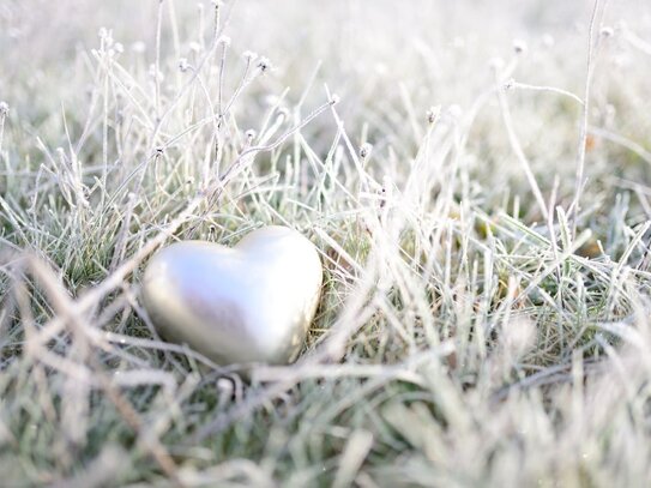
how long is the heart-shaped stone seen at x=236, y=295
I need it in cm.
7.0
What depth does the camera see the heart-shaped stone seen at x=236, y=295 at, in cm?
44.7
